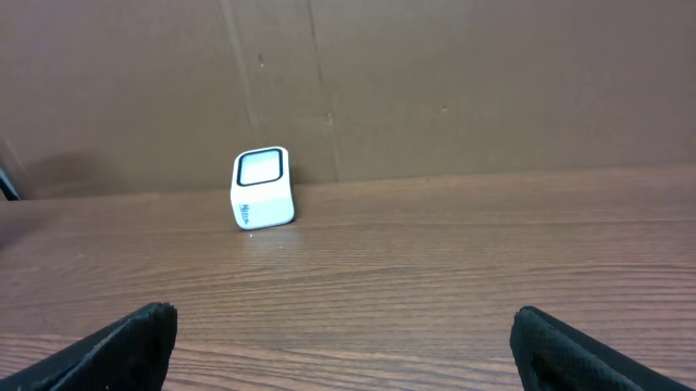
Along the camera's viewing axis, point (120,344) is 7.3 cm out.
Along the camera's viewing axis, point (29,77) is 68.2 cm out.
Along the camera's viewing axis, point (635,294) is 32.1 cm out.
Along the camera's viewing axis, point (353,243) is 46.0 cm out.
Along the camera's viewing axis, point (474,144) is 58.3 cm out.
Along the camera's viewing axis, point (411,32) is 52.1 cm out.
